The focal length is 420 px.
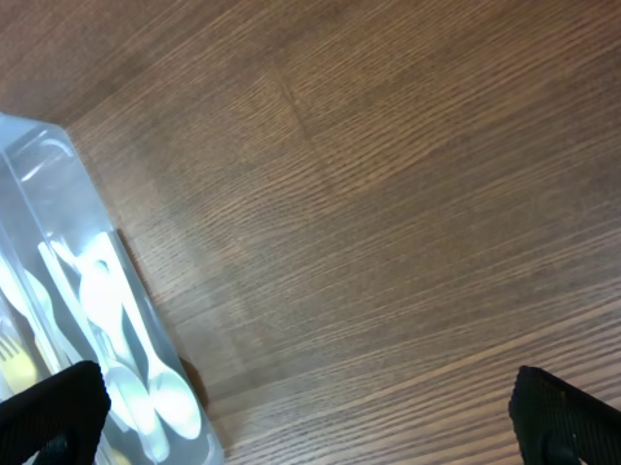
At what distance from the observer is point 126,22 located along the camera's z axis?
0.291 metres

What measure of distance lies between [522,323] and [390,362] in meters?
0.082

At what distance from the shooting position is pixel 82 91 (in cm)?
30.7

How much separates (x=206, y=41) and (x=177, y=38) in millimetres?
22

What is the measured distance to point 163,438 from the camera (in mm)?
319

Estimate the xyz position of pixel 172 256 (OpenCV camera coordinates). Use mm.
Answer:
(-100, 17, 303)

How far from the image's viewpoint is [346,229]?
26.6cm

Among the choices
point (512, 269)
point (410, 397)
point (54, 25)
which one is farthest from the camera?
point (54, 25)

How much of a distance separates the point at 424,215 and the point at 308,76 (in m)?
0.112

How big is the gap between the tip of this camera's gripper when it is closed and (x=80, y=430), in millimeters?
48

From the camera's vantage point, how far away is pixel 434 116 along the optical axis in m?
0.245

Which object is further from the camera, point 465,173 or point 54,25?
point 54,25

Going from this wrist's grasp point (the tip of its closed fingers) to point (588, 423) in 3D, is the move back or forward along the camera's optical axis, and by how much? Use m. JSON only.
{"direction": "back", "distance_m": 0.025}

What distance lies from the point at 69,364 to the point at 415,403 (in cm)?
27.4

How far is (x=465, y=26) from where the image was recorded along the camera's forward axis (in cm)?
23.4

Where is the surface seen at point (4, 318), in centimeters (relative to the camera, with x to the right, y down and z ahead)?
(-26.0, 7.3, 35.3)

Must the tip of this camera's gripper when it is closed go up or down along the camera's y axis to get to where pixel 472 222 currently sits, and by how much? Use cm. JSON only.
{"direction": "up", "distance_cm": 4.0}

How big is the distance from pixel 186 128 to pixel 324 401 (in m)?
0.209

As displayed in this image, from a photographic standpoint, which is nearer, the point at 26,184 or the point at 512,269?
the point at 512,269

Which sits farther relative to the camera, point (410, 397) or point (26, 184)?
point (26, 184)

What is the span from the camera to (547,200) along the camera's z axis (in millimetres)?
234

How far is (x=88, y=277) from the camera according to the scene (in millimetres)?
322

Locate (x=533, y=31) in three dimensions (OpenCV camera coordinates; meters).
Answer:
(0.121, -0.109, 0.226)

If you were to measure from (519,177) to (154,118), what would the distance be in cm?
24.0

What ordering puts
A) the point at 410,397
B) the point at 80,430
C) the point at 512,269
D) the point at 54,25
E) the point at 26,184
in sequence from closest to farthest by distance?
the point at 80,430, the point at 512,269, the point at 410,397, the point at 54,25, the point at 26,184

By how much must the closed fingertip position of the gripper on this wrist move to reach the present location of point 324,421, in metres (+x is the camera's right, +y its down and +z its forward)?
(0.010, 0.095, 0.191)

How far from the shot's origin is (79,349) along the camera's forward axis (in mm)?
334
